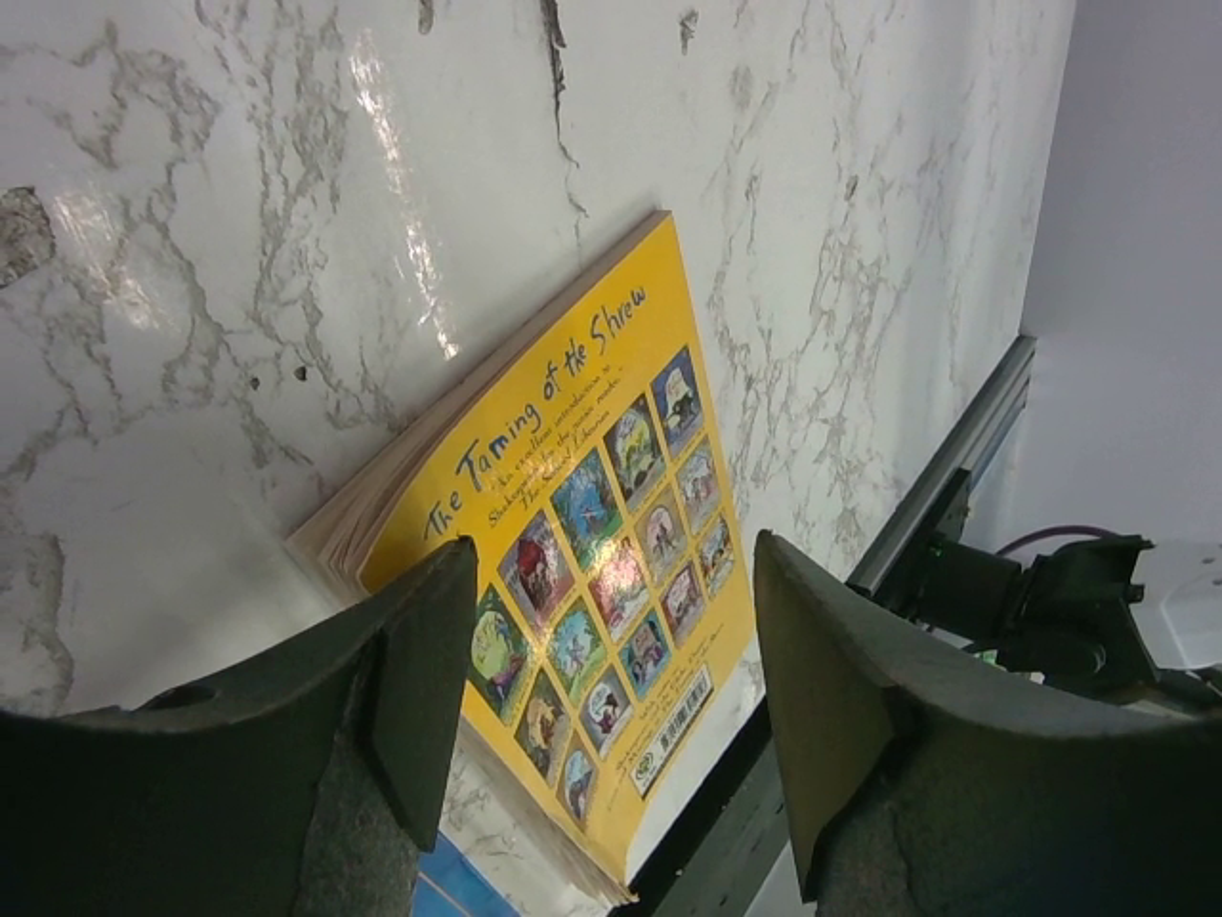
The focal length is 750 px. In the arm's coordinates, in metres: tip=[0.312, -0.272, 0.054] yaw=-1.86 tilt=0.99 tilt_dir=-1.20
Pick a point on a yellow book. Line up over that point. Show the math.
Yellow book: pixel (569, 457)
Going straight down, the gripper lands at: (493, 508)
Error right in the image ≈ 0.029 m
Error up in the image ≈ 0.004 m
Image right, in the arm's axes = (cos(yaw), sin(yaw)) = (cos(-1.86), sin(-1.86)) = (-0.285, -0.958)
Image up, in the arm's axes = (-sin(yaw), cos(yaw)) = (0.958, -0.285)
Move = error right × image right + error up × image up = 0.029 × (-0.285, -0.958) + 0.004 × (0.958, -0.285) = (-0.004, -0.029) m
Goal = tip + move = (0.312, -0.272) + (-0.004, -0.029) = (0.308, -0.301) m
Length of the move = √((-0.004)² + (-0.029)²) = 0.029 m
Lined up already (within 0.02 m)? 0.029 ≥ 0.02, so no
